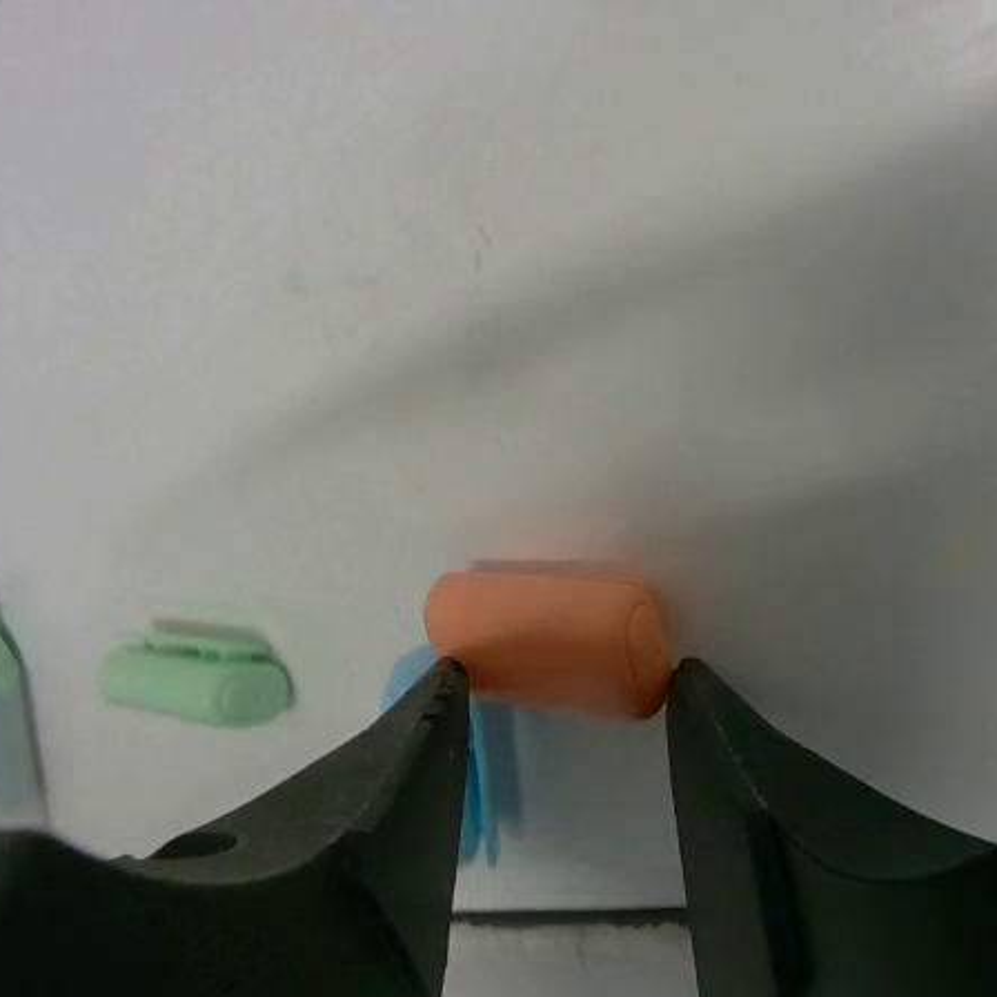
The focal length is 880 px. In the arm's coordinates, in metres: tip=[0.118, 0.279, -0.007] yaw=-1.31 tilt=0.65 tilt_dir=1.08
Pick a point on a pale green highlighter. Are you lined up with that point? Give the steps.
Pale green highlighter: at (194, 677)
Going straight down, the gripper lands at: (571, 678)
Offset right in the image ≈ -0.090 m
Offset up in the image ≈ -0.022 m
Image right, in the arm's axes = (cos(yaw), sin(yaw)) = (cos(-1.31), sin(-1.31)) = (0.258, -0.966)
Image up, in the arm's axes = (-sin(yaw), cos(yaw)) = (0.966, 0.258)
Move = offset right × image right + offset up × image up = -0.090 × (0.258, -0.966) + (-0.022) × (0.966, 0.258) = (-0.044, 0.081) m
New position = tip + move = (0.118, 0.279) + (-0.044, 0.081) = (0.074, 0.360) m
Distance to move = √((-0.044)² + 0.081²) = 0.092 m
Lined up (within 0.02 m)? 0.092 ≥ 0.02, so no
